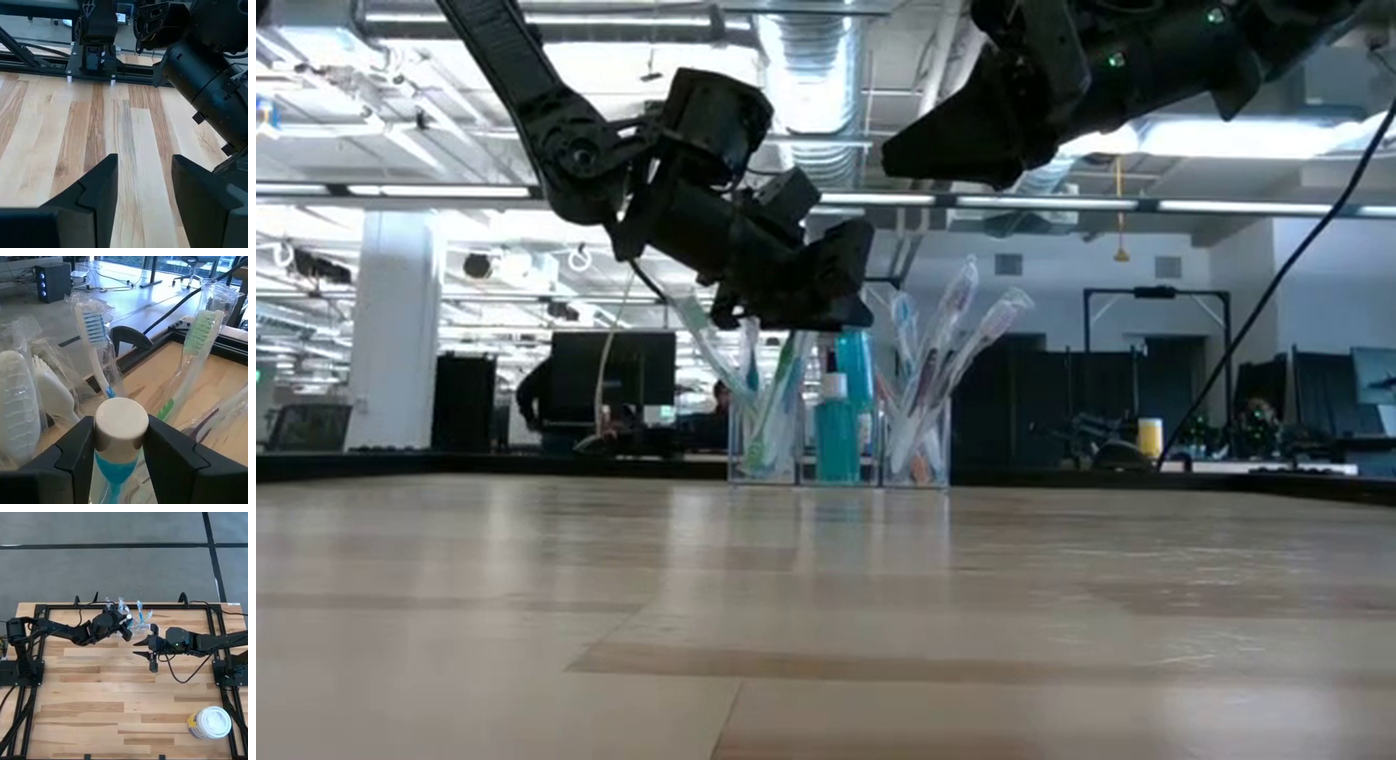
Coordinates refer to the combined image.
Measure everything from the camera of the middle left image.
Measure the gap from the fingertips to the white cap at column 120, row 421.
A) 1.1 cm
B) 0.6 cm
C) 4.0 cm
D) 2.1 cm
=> D) 2.1 cm
